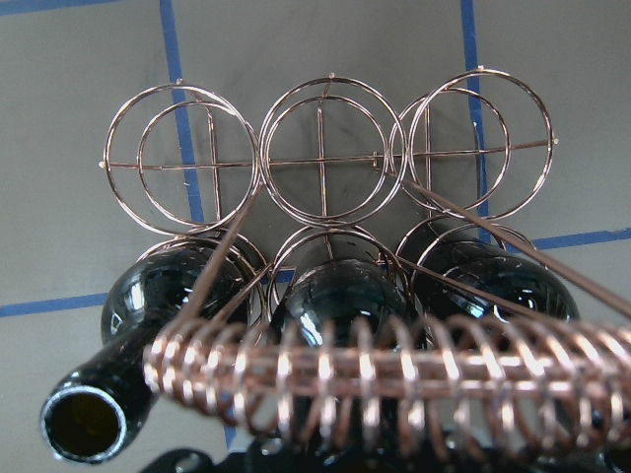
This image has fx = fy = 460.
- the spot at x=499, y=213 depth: 38.4 cm
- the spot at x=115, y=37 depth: 35.4 cm
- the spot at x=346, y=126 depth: 36.9 cm
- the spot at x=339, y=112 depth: 36.8 cm
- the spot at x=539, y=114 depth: 37.3 cm
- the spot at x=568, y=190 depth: 38.3 cm
